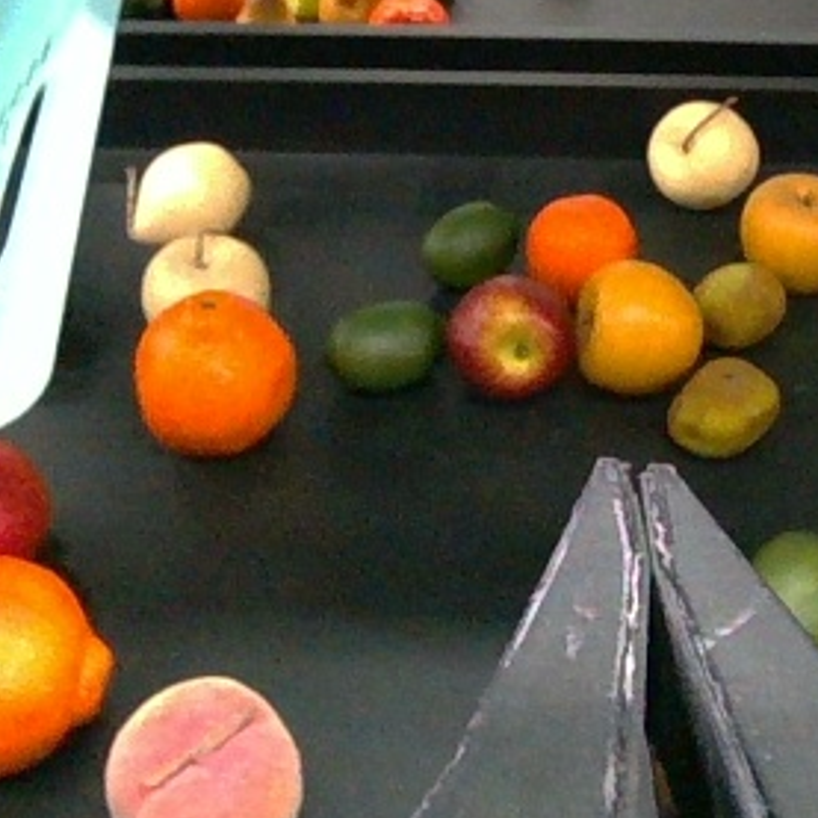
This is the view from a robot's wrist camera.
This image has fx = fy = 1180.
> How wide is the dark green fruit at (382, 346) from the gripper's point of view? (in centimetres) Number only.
7.4
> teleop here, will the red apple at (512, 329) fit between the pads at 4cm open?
no
